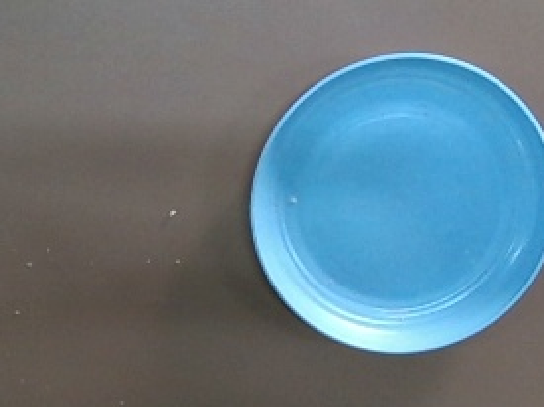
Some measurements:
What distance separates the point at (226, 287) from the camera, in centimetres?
It's 52.7 cm away.
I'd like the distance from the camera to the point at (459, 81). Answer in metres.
The depth is 0.485 m.
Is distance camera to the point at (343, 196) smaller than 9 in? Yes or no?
No.
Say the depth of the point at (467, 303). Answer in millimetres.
Its depth is about 521 mm.
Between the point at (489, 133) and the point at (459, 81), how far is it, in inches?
roughly 1.6 in
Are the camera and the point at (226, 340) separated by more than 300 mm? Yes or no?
Yes.
